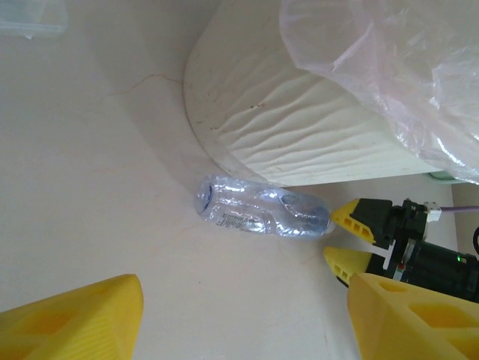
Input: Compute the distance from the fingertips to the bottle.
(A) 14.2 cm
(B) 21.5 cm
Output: B
